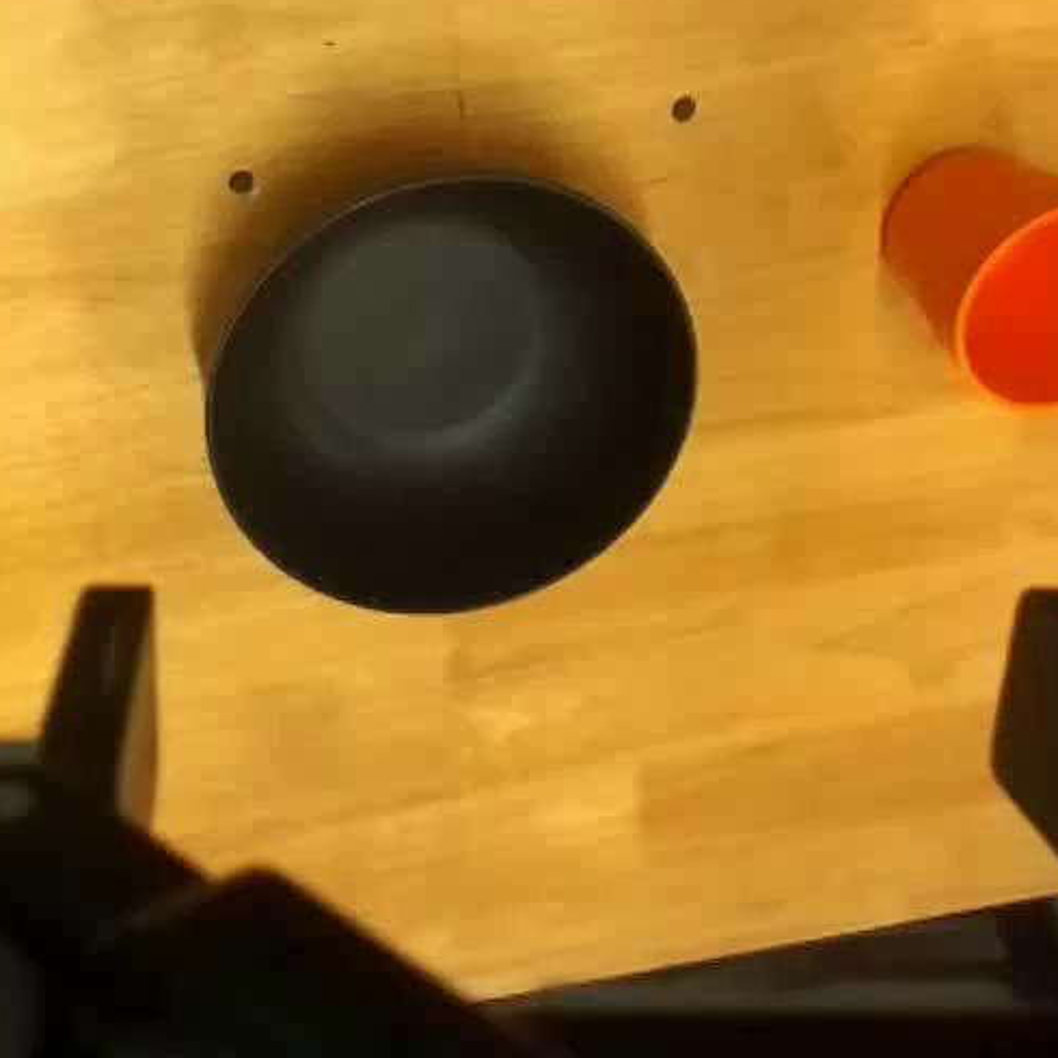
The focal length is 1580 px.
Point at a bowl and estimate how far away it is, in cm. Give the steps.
Pixel: (454, 398)
Edges: (206, 395), (694, 395)
Size in pixels = 694 − 206 = 488 px
Physical size ≈ 17.4 cm
Depth = focal length × physical size / size in pixels = 1580 × 17.4 / 488 = 56.3 cm
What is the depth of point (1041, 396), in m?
0.57
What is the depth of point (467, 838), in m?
0.73
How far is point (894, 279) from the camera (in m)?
0.61
